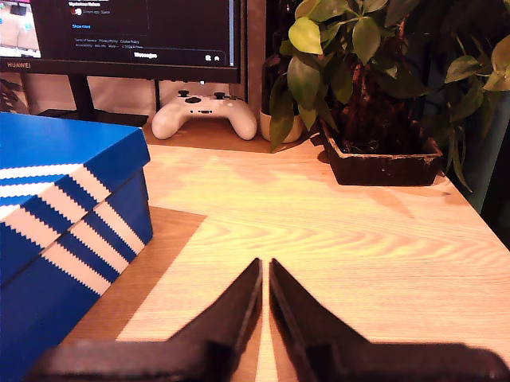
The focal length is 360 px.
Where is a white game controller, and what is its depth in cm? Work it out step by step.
Pixel: (205, 115)
Edges: (155, 114), (253, 115)
Span in the image = sqrt((253 - 155)**2 + (115 - 114)**2) = 98 px
Actual span ~ 15.0 cm
Depth = focal length * actual span / span in the image = 360 * 15.0 / 98 = 55.1 cm
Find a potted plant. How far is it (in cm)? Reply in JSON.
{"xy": [374, 95], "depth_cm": 43.8}
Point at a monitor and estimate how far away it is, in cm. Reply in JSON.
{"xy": [120, 36], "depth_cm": 42.4}
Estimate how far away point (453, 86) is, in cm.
41.7
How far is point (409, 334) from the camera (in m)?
0.267
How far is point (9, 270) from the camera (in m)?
0.195
